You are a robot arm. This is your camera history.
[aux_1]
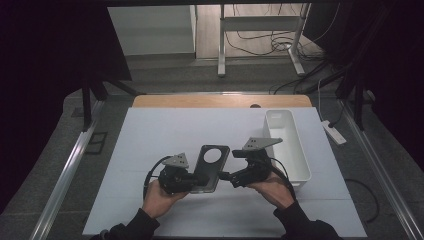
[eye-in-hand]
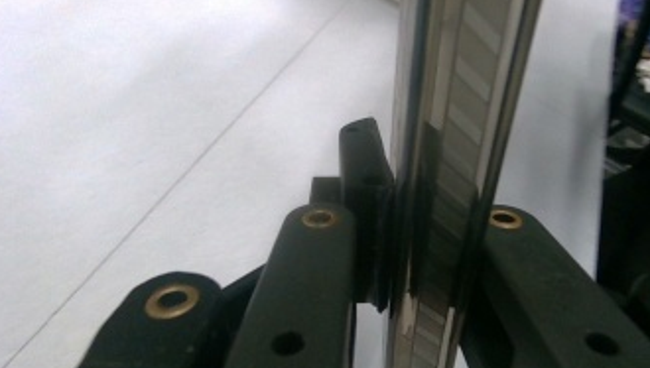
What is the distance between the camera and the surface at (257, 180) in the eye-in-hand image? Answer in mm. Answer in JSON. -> {"value_mm": 199}
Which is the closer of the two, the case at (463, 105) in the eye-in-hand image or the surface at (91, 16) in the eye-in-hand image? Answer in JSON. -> {"value": "case at (463, 105) in the eye-in-hand image"}
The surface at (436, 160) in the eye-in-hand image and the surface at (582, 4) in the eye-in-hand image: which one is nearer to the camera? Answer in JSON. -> {"value": "surface at (436, 160) in the eye-in-hand image"}
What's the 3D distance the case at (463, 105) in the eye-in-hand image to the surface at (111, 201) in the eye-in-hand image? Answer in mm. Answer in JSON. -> {"value_mm": 161}
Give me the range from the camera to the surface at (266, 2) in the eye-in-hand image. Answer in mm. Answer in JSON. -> {"value_mm": 269}
